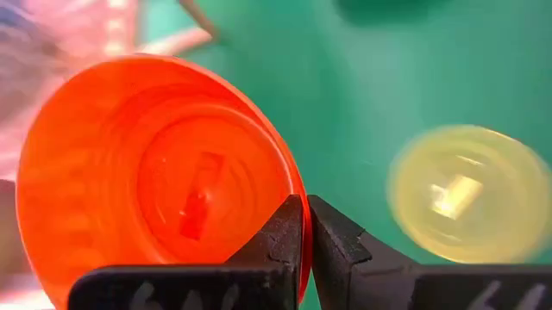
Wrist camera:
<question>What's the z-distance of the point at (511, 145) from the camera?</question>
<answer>27.3 cm</answer>
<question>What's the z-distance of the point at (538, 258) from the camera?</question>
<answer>23.7 cm</answer>
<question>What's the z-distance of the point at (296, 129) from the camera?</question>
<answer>36.3 cm</answer>
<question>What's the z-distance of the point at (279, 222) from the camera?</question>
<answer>8.0 cm</answer>
